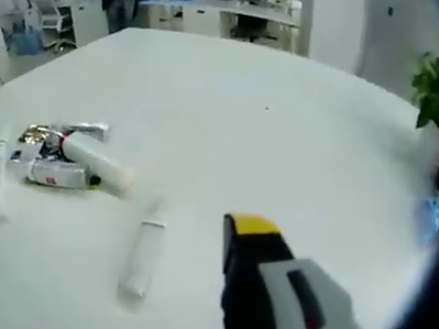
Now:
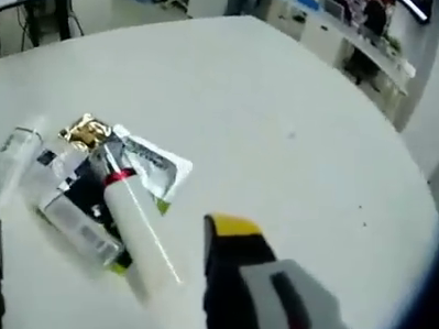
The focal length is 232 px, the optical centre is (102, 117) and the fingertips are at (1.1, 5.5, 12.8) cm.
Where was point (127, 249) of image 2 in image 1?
[91, 169]
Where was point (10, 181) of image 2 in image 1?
[0, 169]
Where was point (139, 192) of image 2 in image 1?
[83, 137]
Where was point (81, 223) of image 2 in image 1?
[58, 165]
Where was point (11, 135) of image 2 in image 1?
out of view
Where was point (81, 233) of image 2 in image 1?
[61, 168]
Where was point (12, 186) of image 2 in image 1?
[3, 172]
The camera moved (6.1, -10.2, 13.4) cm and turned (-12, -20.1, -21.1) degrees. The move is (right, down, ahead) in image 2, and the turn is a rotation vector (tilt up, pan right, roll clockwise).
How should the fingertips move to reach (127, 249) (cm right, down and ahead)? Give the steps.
Same point in image 1: (91, 169)
Lens distortion: too large to triangulate
Estimated depth: about 18.5 cm
Right of the camera: about 2.2 cm
Down from the camera: about 12.0 cm
Offset = (right, down, depth) - fingertips = (2.2, 12.0, 18.5) - (1.1, 5.5, 12.8) = (1.1, 6.5, 5.7) cm
Between the fingers? no
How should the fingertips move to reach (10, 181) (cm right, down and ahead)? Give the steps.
Same point in image 1: (0, 169)
Lens distortion: noticeable, but triangulation still works here
With the camera's turn undone = (0, 169) rotated by (12, 20.1, 21.1) degrees = (84, 96)
Disparity in y = 96 - 181 = -85 px
Pixels from centre = 96 - 117 = -21 px
Depth = (focal length * move down - pixels from centre * move ahead) / disparity = (232 * (-10.2) - (-21) * 13.4) / (-85) = (-2366.4 - (-281.4)) / (-85) = -2085 / (-85) = 24.5 cm
Right of the camera: about -10.7 cm
Down from the camera: about 7.4 cm
Offset = (right, down, depth) - fingertips = (-10.7, 7.4, 24.5) - (1.1, 5.5, 12.8) = (-11.8, 1.9, 11.7) cm
Between the fingers? no
